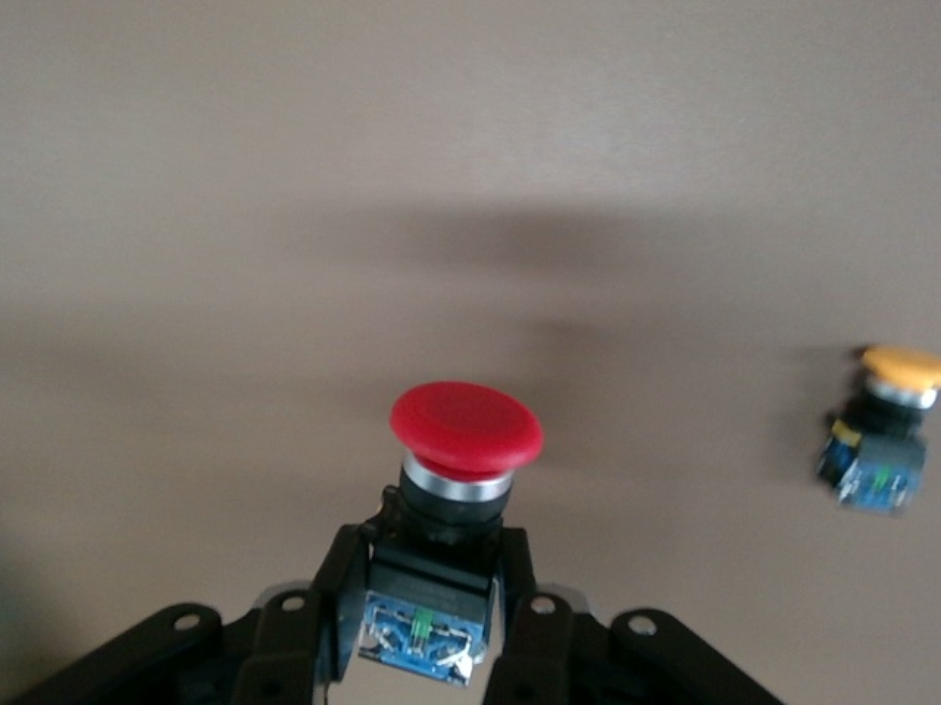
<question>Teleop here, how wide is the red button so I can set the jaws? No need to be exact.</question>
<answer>about 4 cm</answer>
